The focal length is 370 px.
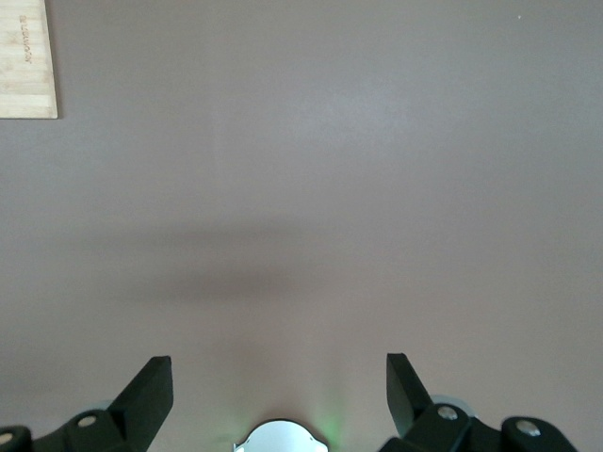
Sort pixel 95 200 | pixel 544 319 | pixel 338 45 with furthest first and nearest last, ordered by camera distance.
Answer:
pixel 544 319 → pixel 95 200 → pixel 338 45

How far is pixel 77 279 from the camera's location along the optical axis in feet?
2.188

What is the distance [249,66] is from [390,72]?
23.5 cm

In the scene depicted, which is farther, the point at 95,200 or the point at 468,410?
the point at 468,410

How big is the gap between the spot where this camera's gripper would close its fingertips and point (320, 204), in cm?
49.2

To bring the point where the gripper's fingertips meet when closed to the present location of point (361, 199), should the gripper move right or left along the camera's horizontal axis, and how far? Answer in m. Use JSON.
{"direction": "right", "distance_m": 0.112}

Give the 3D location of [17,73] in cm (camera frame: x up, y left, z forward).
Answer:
(25.1, 46.7, 59.0)

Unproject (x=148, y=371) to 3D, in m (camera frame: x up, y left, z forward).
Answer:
(-0.054, 0.058, 0.135)

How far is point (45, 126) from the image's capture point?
61.6cm

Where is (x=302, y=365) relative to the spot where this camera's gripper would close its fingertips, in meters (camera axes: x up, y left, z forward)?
(-0.207, -0.009, 0.537)

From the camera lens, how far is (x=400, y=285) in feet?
2.204

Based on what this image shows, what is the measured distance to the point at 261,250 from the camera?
2.161 ft

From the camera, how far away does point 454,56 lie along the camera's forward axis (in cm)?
60.0

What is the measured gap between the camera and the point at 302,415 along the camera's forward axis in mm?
720

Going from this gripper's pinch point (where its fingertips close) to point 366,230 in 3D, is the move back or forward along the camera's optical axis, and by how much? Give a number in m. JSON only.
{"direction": "forward", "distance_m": 0.489}

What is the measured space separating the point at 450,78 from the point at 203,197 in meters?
0.468

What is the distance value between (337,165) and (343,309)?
0.265 meters

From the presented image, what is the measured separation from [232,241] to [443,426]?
582mm

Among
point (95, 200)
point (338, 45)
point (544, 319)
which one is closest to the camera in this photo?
point (338, 45)

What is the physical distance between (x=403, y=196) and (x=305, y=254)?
20.2 cm

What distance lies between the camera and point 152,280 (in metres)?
0.668

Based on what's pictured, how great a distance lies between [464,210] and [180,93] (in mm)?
530

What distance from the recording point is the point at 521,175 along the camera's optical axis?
63.6 centimetres

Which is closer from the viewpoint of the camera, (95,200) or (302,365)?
(95,200)

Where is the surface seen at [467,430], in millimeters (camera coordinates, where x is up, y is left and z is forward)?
(-55, -45, 98)

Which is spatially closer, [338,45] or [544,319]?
[338,45]

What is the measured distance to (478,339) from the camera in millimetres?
692
